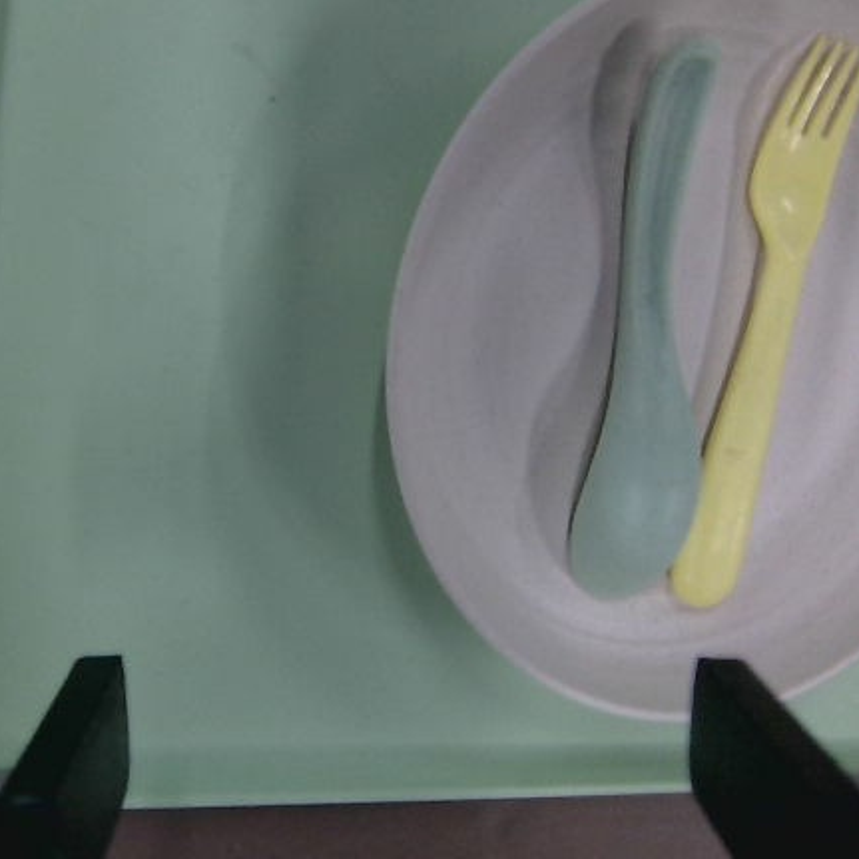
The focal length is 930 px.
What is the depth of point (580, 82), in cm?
24.7
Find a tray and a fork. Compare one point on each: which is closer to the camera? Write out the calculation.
Tray: at (216, 96), depth ~ 22.4 cm
Fork: at (806, 136), depth ~ 26.4 cm
Comparison: 22.4 < 26.4
Closer to the camera: tray
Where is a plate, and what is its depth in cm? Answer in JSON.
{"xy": [499, 345], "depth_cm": 25.2}
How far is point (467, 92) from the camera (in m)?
0.24
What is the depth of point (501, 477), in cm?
25.9
